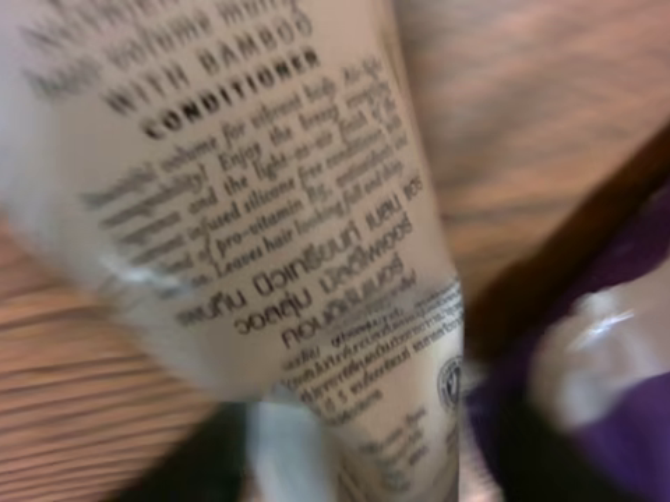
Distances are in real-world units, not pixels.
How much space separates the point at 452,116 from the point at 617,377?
66 mm

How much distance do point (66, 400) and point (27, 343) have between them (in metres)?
0.019

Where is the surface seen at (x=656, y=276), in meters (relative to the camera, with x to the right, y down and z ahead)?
(0.067, 0.005, 0.089)

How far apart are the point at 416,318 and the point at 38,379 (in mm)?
100

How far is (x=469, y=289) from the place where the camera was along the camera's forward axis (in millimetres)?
107

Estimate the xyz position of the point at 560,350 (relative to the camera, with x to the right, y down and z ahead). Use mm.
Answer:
(49, 22, 94)

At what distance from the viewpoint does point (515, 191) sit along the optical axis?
96 mm

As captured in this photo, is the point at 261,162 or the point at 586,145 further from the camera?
the point at 586,145

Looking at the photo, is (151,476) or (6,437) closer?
(151,476)

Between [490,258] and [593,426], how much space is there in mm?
43

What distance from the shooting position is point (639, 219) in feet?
0.316

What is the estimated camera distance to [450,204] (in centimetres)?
9.7

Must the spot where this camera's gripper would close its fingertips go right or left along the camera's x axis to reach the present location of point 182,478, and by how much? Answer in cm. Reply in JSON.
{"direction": "left", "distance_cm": 2.6}

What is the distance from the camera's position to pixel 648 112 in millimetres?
88

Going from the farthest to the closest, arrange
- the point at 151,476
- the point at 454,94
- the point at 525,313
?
1. the point at 525,313
2. the point at 454,94
3. the point at 151,476

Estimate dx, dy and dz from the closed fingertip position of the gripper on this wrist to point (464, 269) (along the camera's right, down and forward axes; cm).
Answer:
(2.4, -3.0, 1.0)

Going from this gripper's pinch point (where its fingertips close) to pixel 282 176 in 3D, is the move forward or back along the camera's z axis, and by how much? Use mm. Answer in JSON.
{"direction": "back", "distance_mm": 23}

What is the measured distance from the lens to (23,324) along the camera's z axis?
11.3 cm

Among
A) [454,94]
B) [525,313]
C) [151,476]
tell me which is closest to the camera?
[151,476]

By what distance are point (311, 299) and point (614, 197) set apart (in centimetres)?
7.1

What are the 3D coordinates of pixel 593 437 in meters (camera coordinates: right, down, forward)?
(0.058, 0.042, 0.097)

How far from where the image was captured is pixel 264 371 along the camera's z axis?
8.1cm

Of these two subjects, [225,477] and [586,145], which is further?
[586,145]

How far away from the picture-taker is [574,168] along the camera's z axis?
9.3 cm

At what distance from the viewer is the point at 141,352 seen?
0.380 ft

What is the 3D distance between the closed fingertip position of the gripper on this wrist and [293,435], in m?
0.017

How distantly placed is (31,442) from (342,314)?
4.24 inches
